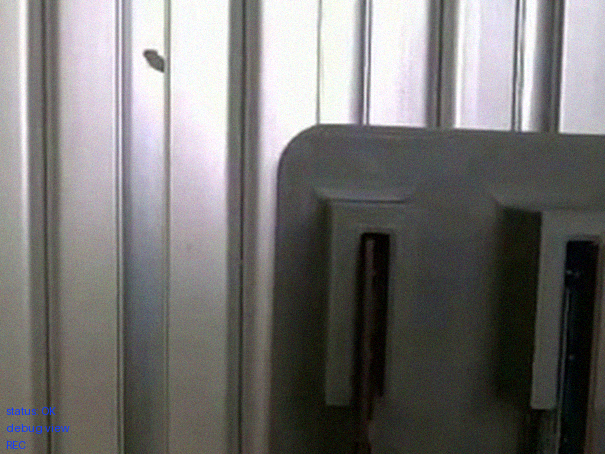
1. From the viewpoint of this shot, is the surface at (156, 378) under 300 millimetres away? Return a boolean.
true
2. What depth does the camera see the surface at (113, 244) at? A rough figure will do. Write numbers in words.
one hundred seventy millimetres
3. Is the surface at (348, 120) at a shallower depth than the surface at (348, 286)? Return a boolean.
false
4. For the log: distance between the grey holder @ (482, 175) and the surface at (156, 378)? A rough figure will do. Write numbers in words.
seventy-seven millimetres
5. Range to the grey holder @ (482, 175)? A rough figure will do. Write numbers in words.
one hundred sixty-two millimetres
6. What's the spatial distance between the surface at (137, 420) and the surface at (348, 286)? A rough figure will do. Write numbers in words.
fifty-eight millimetres
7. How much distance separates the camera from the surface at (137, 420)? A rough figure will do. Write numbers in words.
one hundred seventy-two millimetres
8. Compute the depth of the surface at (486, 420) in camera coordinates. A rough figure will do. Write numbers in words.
one hundred sixty-five millimetres
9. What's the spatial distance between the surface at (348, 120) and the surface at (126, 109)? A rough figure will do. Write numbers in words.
forty-four millimetres
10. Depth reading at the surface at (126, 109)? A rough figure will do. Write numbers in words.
one hundred sixty-nine millimetres
